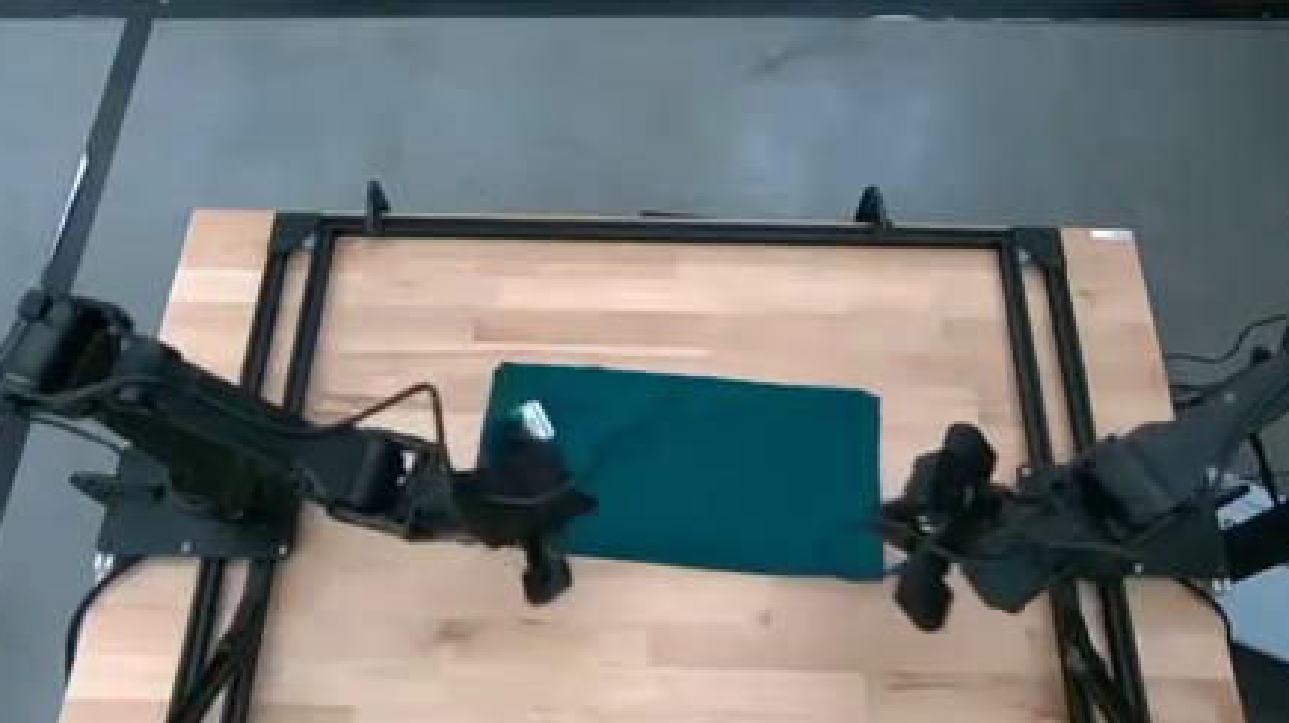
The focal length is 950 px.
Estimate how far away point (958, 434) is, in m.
0.85
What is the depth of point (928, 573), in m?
0.79
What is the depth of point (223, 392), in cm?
71.2
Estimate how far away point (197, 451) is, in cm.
86.6
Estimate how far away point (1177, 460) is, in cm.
69.6
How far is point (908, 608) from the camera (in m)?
0.79
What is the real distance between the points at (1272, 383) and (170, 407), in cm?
81.1
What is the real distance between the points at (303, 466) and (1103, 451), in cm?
61.3
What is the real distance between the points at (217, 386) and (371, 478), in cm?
13.7
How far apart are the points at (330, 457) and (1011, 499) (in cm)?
55.8
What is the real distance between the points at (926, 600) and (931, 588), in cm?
1.3
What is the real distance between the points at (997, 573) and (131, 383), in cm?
64.3
